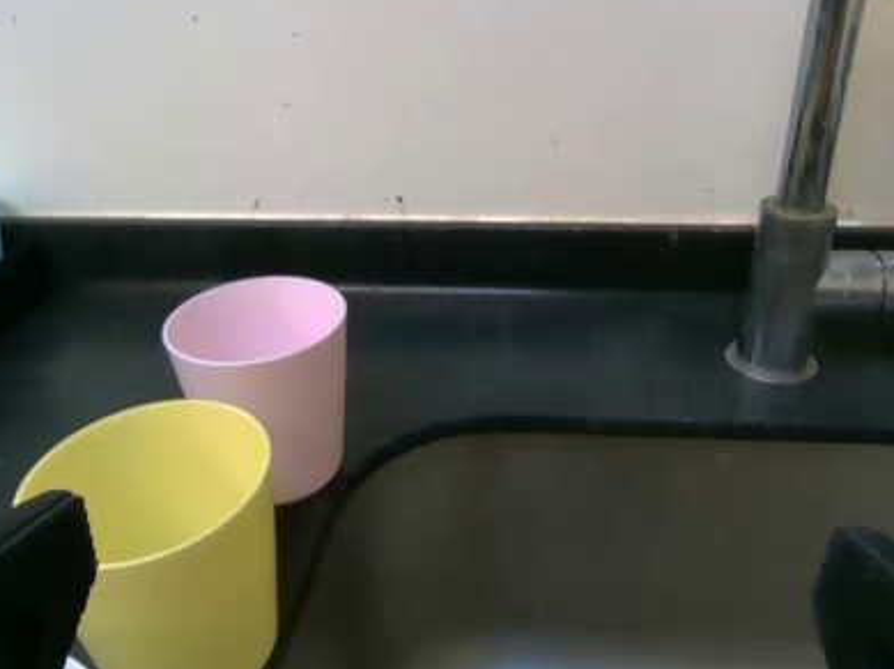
In the picture, does the path from the yellow cup at [152, 532] to the tap at [819, 139] go down or up? -> up
Does the gripper lie to the right of the pink cup at [258, 380] in the frame? Answer yes or no. -> Yes
keeping the gripper still, which horizontal direction in the frame should the yellow cup at [152, 532] go to line up with it? -> right
fingertips short of the tap at [819, 139] after moving the gripper 10 cm forward? Answer yes or no. -> Yes
In image coordinates, is the tap at [819, 139] located right or left of the yellow cup at [152, 532]? -> right
To bring the tap at [819, 139] over to the pink cup at [258, 380], does the robot need to move it down or up in the image? -> down
